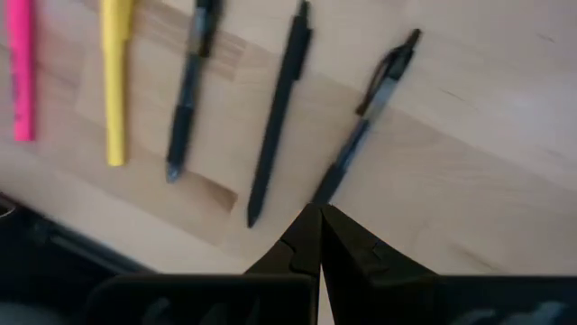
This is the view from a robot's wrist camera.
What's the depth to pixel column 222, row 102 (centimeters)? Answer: 19 centimeters.
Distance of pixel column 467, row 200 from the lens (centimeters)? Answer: 18 centimeters.
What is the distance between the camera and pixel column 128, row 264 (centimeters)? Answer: 23 centimeters.
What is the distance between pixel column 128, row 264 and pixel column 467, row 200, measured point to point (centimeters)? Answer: 25 centimeters.
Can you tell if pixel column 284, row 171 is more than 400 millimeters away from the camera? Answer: No.
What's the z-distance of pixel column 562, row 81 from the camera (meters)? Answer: 0.16 meters.
